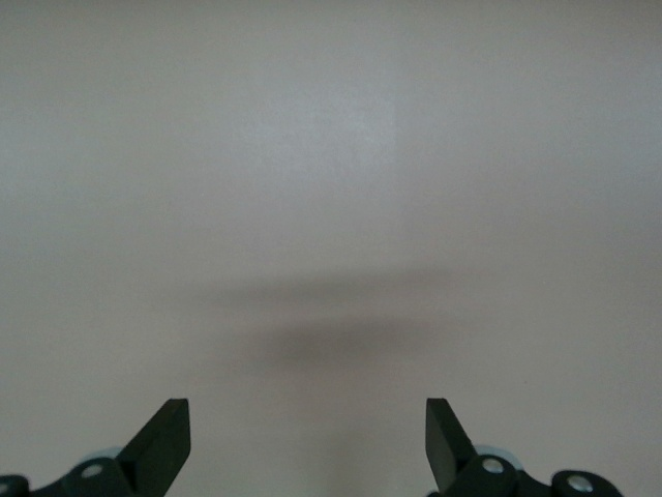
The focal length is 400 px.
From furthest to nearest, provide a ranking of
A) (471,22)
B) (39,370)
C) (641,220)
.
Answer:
1. (39,370)
2. (641,220)
3. (471,22)

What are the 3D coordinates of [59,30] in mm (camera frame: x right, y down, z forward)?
(-361, -292, 523)

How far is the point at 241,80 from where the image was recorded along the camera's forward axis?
0.532 metres

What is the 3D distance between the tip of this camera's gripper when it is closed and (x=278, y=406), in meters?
0.473

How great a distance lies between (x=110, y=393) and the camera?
599 mm

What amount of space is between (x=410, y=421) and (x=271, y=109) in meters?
0.494

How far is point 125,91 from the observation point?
534mm

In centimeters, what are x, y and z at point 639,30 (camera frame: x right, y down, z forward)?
(39.9, -29.0, 52.1)

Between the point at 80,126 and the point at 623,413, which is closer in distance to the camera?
the point at 80,126

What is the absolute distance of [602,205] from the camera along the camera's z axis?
1.819 feet

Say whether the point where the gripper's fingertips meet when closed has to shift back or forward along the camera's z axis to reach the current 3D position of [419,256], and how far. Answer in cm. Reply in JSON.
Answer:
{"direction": "forward", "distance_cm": 40.1}

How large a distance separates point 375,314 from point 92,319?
413 millimetres

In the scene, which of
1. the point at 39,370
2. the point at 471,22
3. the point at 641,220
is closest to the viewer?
the point at 471,22

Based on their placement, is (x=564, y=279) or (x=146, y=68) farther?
(x=564, y=279)

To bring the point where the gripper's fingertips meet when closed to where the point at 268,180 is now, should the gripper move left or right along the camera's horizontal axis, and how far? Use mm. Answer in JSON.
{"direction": "left", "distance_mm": 80}

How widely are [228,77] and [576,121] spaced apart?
0.473 meters

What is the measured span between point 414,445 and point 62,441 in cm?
53.9

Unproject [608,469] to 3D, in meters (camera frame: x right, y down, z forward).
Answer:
(0.422, 0.333, 0.612)

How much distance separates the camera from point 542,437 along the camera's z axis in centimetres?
60.5

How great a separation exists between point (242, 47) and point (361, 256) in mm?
321

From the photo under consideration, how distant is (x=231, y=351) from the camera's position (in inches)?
23.13

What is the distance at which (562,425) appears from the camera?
602 mm

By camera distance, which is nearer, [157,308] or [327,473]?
[157,308]

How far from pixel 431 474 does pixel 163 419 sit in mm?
596

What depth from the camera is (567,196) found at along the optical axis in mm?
553

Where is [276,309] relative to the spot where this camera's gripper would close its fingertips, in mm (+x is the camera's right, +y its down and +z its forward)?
(-72, 18, 413)

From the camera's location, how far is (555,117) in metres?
0.537
